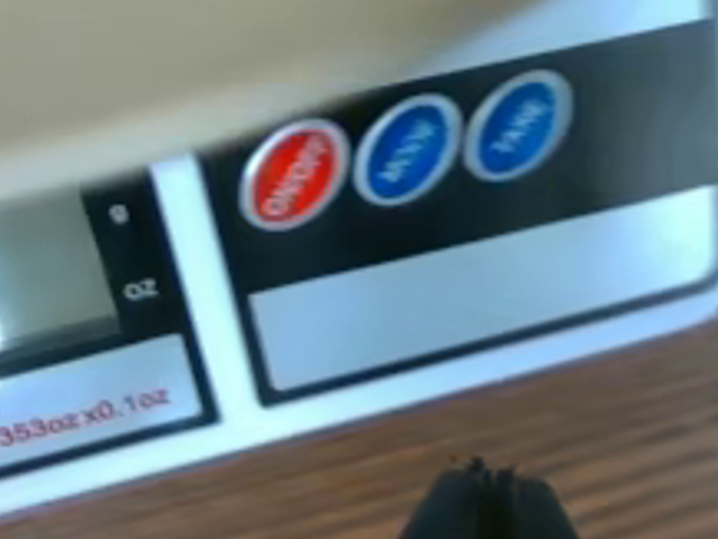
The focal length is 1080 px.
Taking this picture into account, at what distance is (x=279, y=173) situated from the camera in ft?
0.436

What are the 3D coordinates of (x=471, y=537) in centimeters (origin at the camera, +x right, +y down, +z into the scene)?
(0.9, 2.0, 8.3)

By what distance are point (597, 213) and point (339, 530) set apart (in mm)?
66

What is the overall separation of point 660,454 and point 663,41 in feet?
0.245

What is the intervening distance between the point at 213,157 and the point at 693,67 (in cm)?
6.2

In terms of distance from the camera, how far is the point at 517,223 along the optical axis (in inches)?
5.55

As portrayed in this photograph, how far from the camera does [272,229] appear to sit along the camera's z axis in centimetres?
13.6

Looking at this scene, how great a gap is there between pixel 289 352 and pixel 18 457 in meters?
0.036

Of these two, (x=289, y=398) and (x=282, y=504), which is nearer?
(x=289, y=398)

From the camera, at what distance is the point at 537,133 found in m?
0.136

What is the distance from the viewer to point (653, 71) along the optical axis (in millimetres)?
134

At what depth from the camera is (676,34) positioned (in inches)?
5.22

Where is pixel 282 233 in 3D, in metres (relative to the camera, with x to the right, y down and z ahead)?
(-0.009, -0.005, 0.136)

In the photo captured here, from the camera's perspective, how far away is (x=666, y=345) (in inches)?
6.68

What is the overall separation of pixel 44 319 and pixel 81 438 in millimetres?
17

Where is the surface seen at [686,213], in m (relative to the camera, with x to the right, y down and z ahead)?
(0.045, -0.008, 0.144)

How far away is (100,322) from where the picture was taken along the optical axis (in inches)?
5.45

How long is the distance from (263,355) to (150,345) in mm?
14

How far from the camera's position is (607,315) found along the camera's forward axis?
5.87 inches
